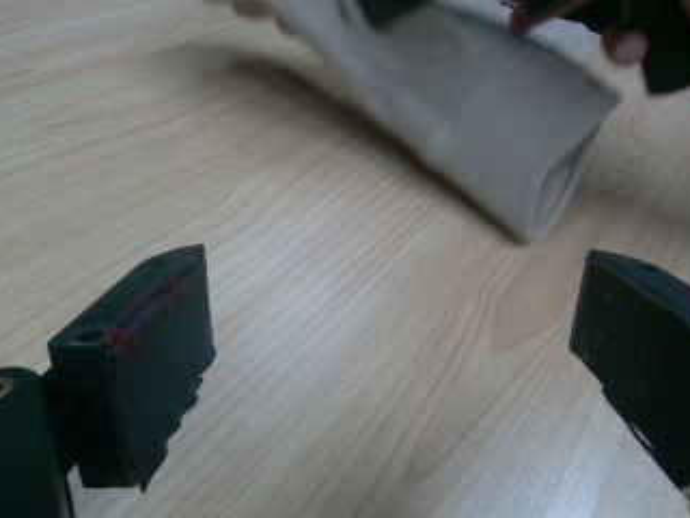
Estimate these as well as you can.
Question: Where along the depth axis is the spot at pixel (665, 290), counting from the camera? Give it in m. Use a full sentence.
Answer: In this image, the depth of the spot at pixel (665, 290) is roughly 0.078 metres.

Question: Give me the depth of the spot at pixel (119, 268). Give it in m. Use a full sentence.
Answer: The distance between the lens and the spot at pixel (119, 268) is 0.173 metres.

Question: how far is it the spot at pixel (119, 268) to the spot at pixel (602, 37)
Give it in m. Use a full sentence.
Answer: distance from the spot at pixel (119, 268) to the spot at pixel (602, 37) is roughly 0.222 metres

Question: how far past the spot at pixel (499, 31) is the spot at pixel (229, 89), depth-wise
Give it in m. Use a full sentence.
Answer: Along the viewing axis, the spot at pixel (229, 89) lies beyond the spot at pixel (499, 31) by 0.061 metres.

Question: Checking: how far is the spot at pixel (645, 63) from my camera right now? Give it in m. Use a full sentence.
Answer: The spot at pixel (645, 63) has a depth from the camera of 0.193 metres.

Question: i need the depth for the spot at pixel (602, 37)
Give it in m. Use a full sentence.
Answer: The spot at pixel (602, 37) is at a depth of 0.202 metres.

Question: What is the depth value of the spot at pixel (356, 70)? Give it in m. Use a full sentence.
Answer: Measured from the camera, the spot at pixel (356, 70) is 0.219 metres away.

